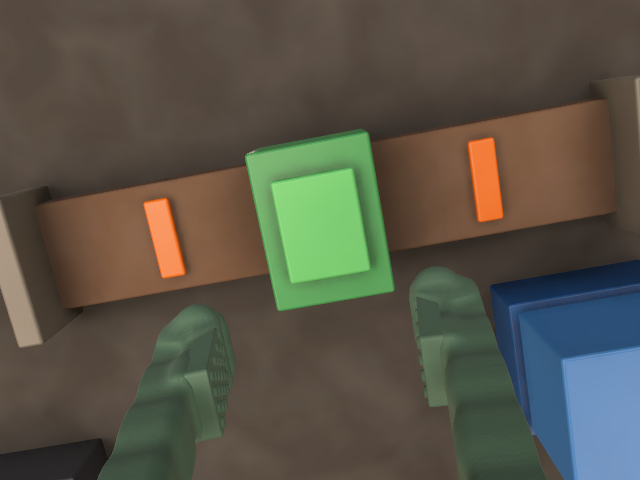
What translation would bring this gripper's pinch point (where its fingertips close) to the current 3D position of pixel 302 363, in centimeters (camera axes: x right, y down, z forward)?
(-1.3, 6.1, 24.4)

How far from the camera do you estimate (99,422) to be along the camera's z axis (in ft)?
1.406

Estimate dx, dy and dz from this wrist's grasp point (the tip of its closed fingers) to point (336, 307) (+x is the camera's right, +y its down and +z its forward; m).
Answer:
(0.011, 0.021, 0.235)

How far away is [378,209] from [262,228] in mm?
63

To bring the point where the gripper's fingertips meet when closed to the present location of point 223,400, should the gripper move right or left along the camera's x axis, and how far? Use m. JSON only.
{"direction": "left", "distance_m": 0.024}

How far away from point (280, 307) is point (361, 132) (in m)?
0.104

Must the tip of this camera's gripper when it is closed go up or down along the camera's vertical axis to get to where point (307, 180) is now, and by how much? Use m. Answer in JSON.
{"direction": "up", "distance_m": 0.056}

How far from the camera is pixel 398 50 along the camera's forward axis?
370 mm

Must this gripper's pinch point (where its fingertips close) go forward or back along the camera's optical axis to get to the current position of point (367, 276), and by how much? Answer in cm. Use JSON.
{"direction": "forward", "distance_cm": 14.9}

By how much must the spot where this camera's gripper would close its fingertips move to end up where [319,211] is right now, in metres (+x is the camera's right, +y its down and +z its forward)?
(-0.001, -0.040, 0.135)

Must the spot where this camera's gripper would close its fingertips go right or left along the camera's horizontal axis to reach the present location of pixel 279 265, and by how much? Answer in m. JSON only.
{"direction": "left", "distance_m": 0.022}

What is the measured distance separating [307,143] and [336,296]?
0.084 metres

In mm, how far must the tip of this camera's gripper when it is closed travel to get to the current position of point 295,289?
152

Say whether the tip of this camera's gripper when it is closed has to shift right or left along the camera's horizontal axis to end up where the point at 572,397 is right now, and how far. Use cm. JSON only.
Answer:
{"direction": "right", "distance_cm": 12.5}

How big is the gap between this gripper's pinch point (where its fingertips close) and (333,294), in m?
0.152

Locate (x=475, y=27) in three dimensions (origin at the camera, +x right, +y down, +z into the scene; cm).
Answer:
(9.6, -13.1, 36.6)

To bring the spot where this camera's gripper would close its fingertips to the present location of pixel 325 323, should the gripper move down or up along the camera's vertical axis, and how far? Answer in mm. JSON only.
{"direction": "down", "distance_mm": 32}

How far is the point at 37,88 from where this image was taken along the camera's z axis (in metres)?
0.379

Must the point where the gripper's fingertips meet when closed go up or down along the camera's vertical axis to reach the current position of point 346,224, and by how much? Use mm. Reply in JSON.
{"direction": "up", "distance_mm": 34}

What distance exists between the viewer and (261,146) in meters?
0.384
